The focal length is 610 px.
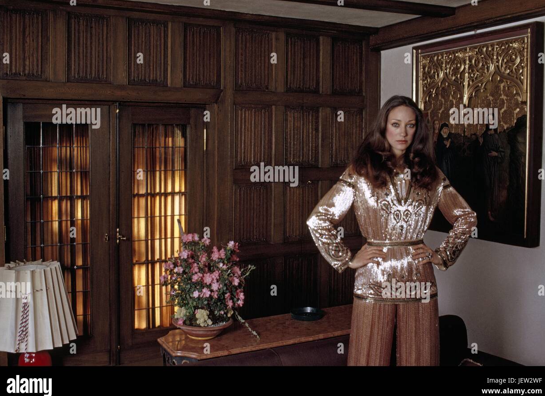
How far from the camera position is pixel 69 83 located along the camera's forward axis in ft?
13.9

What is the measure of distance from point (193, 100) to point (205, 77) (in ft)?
0.65

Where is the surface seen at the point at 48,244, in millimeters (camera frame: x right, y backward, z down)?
(-1594, -4350, 330)

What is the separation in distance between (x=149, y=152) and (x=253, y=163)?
837 mm

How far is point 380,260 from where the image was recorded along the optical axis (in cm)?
261

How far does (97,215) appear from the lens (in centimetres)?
447

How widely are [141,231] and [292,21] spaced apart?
6.67 feet

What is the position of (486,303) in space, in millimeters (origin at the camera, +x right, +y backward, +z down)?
(1548, -4408, 760)

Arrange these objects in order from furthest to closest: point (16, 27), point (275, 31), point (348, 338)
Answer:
point (275, 31)
point (16, 27)
point (348, 338)

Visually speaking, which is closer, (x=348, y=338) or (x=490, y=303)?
(x=348, y=338)

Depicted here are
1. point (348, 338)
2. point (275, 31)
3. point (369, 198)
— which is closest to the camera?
point (369, 198)

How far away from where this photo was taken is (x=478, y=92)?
4337 millimetres

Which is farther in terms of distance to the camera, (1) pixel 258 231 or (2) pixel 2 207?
(1) pixel 258 231

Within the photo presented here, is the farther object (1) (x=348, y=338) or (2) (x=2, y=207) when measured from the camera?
(2) (x=2, y=207)

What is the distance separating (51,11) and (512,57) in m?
3.12

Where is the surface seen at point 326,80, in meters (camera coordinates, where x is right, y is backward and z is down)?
(0.46, -5.19, -1.00)

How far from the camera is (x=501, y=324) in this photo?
427cm

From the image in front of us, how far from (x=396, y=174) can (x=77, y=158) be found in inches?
103

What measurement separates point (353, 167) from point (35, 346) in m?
1.81

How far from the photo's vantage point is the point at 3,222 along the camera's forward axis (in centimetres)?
407

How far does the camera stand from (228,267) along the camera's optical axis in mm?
3115

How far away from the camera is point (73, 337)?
3240 mm

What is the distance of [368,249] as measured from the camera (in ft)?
8.67
